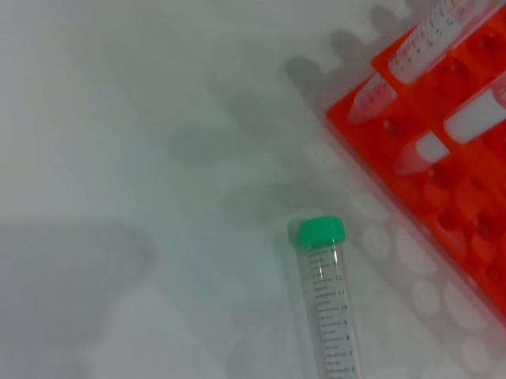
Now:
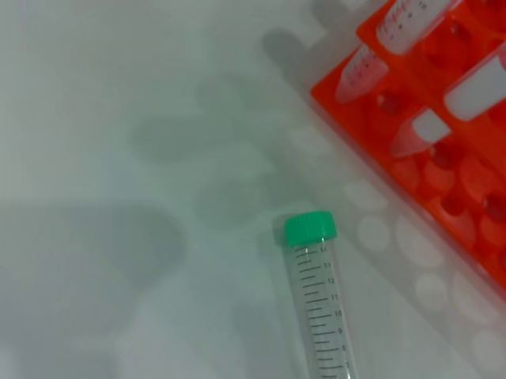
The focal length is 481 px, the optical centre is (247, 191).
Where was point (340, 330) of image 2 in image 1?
[344, 322]
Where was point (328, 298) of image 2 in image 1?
[336, 292]
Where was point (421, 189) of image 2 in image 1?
[420, 205]
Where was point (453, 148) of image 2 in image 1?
[449, 170]
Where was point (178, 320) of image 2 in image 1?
[202, 304]
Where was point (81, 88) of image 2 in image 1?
[128, 96]
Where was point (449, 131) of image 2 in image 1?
[447, 152]
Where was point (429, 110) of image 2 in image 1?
[431, 132]
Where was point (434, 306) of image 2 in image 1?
[428, 310]
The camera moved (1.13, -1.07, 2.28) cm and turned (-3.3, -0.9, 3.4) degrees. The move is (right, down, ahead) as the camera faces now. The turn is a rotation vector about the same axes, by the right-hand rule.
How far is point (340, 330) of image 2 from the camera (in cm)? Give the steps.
In image 1: (344, 322)
Lens distortion: small
Corrected for the turn = (344, 322) rotated by (3.3, 0.9, -3.4) degrees = (357, 287)
Disparity in y = 287 - 330 = -43 px
Pixels from centre = 287 - 191 = 96 px
Depth = (focal length · move down - pixels from centre · move ahead) / disparity = (481 · (-1.07) - 96 · 2.28) / (-43) = (-514.67 - 218.88) / (-43) = -733.55 / (-43) = 17.1 cm
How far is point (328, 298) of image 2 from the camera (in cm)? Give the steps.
In image 1: (336, 292)
Lens distortion: small
Corrected for the turn = (336, 292) rotated by (3.3, 0.9, -3.4) degrees = (348, 258)
Disparity in y = 258 - 298 = -40 px
Pixels from centre = 258 - 191 = 67 px
Depth = (focal length · move down - pixels from centre · move ahead) / disparity = (481 · (-1.07) - 67 · 2.28) / (-40) = (-514.67 - 152.76) / (-40) = -667.43 / (-40) = 16.7 cm
